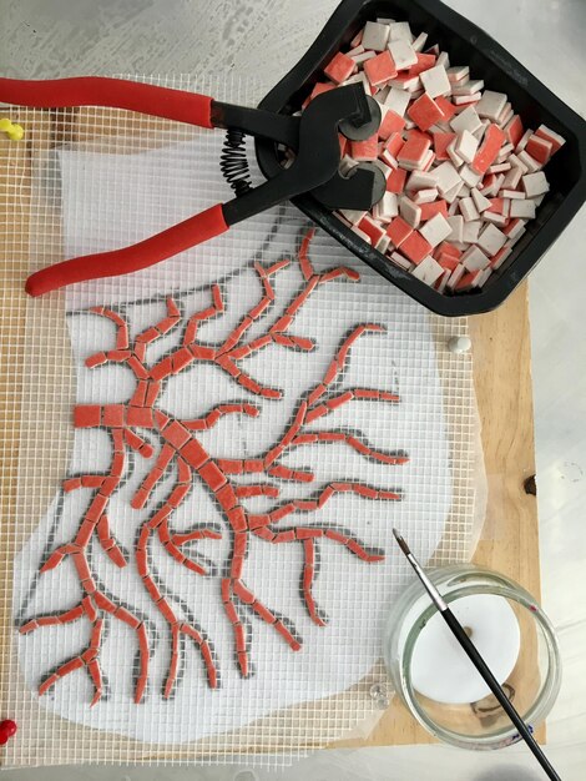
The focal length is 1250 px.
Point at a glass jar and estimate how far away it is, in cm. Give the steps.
Location: (516, 683)
Endpoints: (407, 589), (534, 726)
Size in pixels = √((534 - 407)² + (726 - 589)²) = 187 px
Actual size ≈ 8.7 cm
Depth = focal length × actual size / size in pixels = 1250 × 8.7 / 187 = 58.2 cm
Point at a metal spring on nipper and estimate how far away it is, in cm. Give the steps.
Location: (236, 162)
Endpoints: (231, 129), (240, 195)
Size in pixels = √((240 - 231)² + (195 - 129)²) = 67 px
Actual size ≈ 3.1 cm
Depth = focal length × actual size / size in pixels = 1250 × 3.1 / 67 = 57.8 cm
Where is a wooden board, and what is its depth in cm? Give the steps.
Location: (500, 473)
Endpoints: (429, 742), (526, 286)
Size in pixels = √((526 - 429)² + (742 - 286)²) = 466 px
Actual size ≈ 23.1 cm
Depth = focal length × actual size / size in pixels = 1250 × 23.1 / 466 = 62.0 cm
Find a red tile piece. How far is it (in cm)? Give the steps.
Location: (489, 149)
Endpoints: (478, 172), (499, 127)
Size in pixels = √((499 - 478)² + (172 - 127)²) = 50 px
Actual size ≈ 2.4 cm
Depth = focal length × actual size / size in pixels = 1250 × 2.4 / 50 = 60.0 cm
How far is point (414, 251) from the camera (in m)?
0.59
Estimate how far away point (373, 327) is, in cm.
61.3
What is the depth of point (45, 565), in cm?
59.6
